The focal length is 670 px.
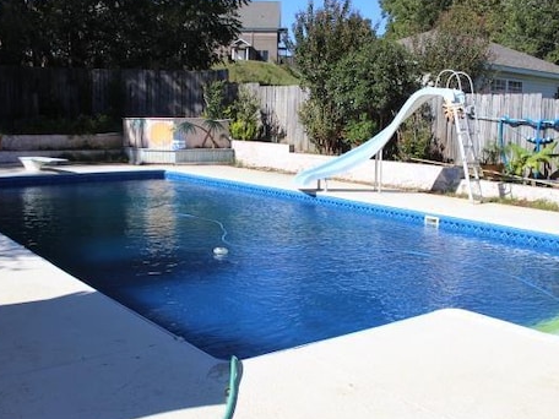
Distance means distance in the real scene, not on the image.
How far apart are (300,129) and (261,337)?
11.4m

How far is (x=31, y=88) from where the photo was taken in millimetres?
19160

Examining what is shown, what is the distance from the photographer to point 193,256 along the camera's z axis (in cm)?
813

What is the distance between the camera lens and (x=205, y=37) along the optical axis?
22.3m

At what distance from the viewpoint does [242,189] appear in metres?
13.5

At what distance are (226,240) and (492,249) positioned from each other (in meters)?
3.45

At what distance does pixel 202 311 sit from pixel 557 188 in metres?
7.05

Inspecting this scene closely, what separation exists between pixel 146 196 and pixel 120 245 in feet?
14.2

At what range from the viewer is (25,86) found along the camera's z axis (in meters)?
19.1

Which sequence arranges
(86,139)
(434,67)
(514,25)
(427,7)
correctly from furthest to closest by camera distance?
(427,7), (514,25), (86,139), (434,67)

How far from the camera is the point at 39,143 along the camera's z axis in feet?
56.7

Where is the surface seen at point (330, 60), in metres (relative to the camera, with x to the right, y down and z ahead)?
(1.12, -3.29, 14.99)

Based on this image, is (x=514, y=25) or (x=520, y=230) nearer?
(x=520, y=230)

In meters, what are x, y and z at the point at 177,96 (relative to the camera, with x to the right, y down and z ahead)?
(-3.00, -3.31, 19.81)

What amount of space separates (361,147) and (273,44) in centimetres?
4294

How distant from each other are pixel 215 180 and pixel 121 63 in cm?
913

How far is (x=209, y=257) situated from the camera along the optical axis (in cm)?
810

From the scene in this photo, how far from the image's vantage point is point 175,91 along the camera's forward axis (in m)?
19.8

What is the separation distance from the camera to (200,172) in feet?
50.4

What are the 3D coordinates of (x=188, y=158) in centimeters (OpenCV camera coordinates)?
(-230, -128, 1701)

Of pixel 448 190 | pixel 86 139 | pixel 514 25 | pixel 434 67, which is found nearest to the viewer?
pixel 448 190

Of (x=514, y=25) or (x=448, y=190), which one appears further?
(x=514, y=25)
